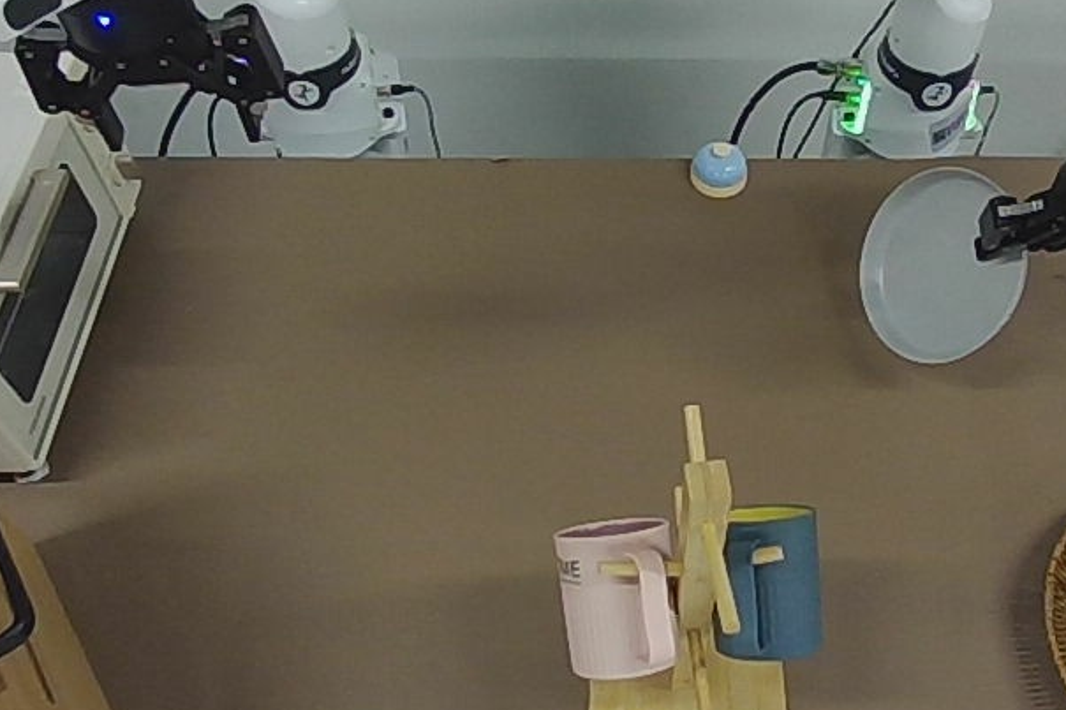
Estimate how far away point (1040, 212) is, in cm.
89.5
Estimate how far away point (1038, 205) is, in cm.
89.5
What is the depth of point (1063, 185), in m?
0.872
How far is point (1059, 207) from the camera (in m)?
0.874
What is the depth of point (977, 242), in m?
0.989
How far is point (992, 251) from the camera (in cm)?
98.1
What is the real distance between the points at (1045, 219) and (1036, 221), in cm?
0.7
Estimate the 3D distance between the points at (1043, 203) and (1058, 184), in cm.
1.9
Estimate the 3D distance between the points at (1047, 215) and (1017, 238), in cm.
5.3
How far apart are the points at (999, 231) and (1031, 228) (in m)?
0.027
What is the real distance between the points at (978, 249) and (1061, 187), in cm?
12.6
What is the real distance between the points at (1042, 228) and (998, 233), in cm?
3.8
